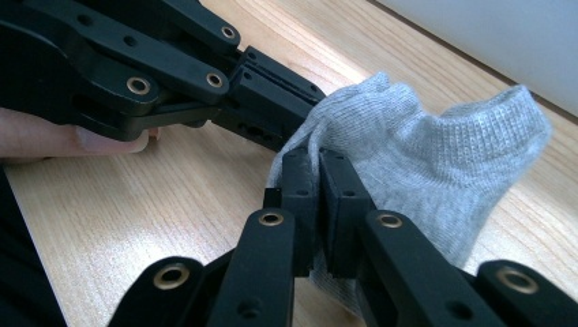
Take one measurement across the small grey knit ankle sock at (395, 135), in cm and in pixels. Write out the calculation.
Physical size ~ 5.7 cm
Opposite edges: (319, 103), (510, 185)
Size in pixels = sqrt((510 - 319)**2 + (185 - 103)**2) = 208 px
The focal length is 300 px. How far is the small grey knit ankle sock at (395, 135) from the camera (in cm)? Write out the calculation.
Distance from the camera = focal length * physical size / size in pixels = 300 * 5.7 / 208 = 8.2 cm
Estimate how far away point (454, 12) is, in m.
0.143
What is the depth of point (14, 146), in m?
0.085
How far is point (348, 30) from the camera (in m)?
0.168
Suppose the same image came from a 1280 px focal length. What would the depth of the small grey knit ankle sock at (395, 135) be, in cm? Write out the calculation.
Distance from the camera = focal length * physical size / size in pixels = 1280 * 5.7 / 208 = 35.1 cm
